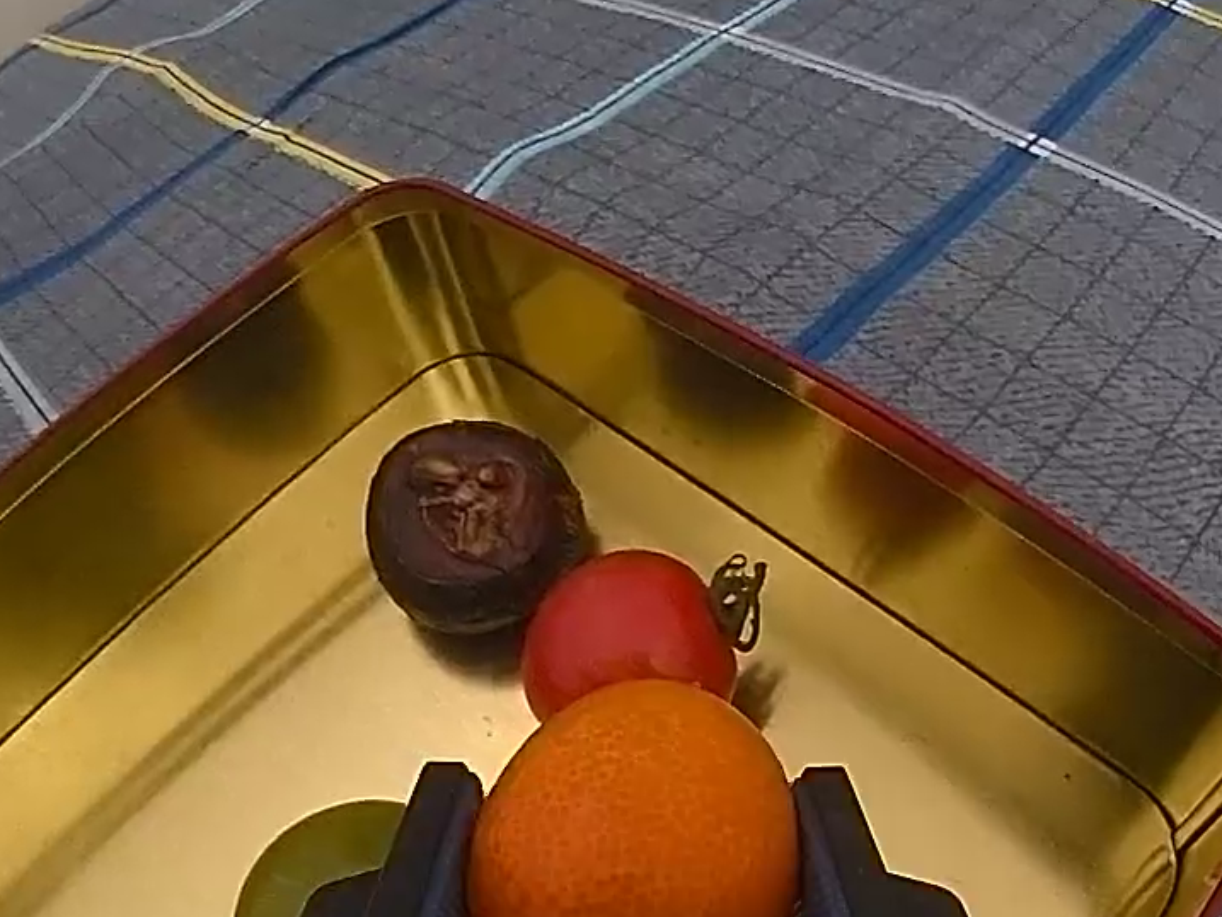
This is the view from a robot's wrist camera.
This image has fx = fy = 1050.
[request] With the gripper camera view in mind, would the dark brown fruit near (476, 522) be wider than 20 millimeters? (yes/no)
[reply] Yes.
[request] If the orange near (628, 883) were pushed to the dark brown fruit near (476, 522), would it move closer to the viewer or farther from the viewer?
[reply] Farther.
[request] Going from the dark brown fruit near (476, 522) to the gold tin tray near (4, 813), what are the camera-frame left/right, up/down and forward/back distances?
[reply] Left 98 millimeters, down 57 millimeters and forward 5 millimeters.
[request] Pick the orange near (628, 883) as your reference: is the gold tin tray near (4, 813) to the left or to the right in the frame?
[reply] Left.
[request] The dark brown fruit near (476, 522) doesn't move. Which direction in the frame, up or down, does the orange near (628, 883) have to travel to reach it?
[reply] Up.
